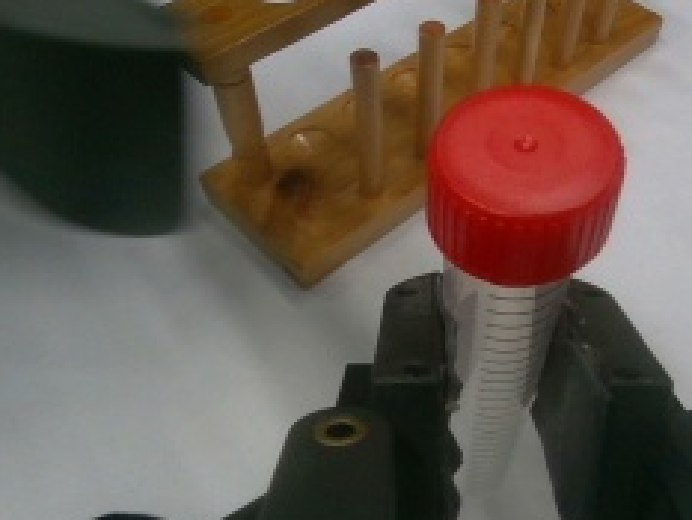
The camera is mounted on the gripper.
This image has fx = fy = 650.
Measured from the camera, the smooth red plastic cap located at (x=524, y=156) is 2 inches away.
